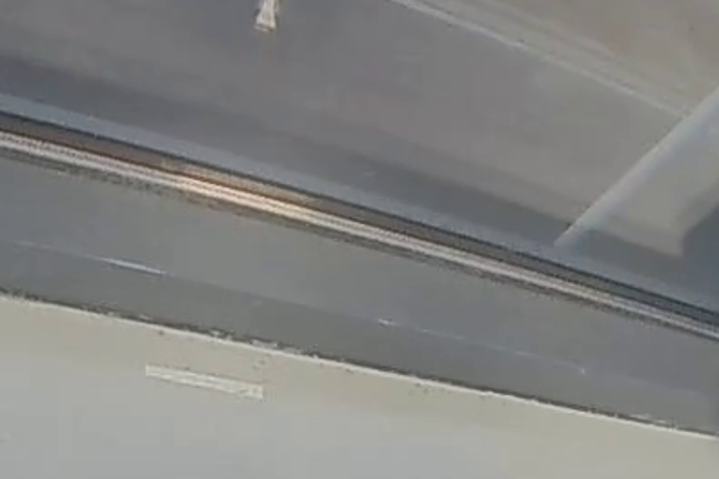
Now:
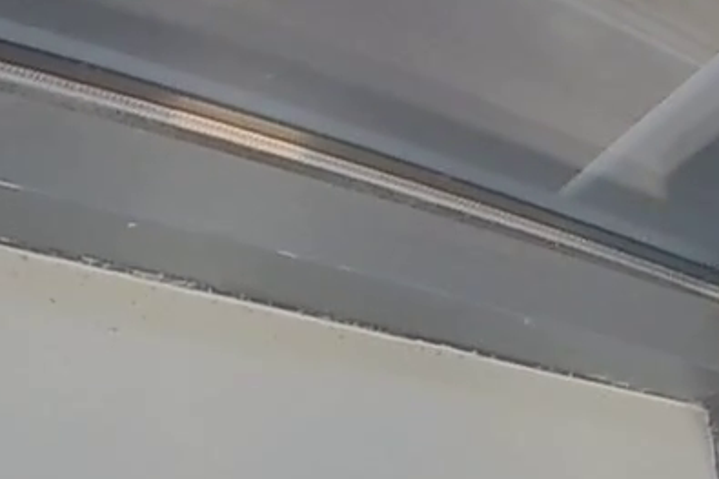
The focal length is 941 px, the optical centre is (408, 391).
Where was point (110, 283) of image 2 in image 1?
[233, 352]
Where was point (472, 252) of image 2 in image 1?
[532, 313]
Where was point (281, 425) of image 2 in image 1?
[384, 468]
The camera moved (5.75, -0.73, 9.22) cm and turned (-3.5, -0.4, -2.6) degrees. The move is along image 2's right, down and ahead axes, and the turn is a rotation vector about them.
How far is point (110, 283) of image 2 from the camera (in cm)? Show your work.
Match in image 1: (233, 352)
Lens distortion: too large to triangulate
Depth ≈ 50.1 cm
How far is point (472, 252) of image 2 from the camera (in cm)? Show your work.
Match in image 1: (532, 313)
Lens distortion: small
With the camera's turn undone = (532, 313) rotated by (3.5, 0.4, 2.6) degrees = (544, 261)
Shift in x = 544 − 472 = 72 px
Pixels from centre = 544 − 408 = 136 px
Depth = (focal length × move right − pixels from centre × move ahead) ÷ shift = (941 × 5.75 − 136 × 9.22) ÷ 72 = (5410.75 − 1253.92) ÷ 72 = 4156.83 ÷ 72 = 57.7 cm
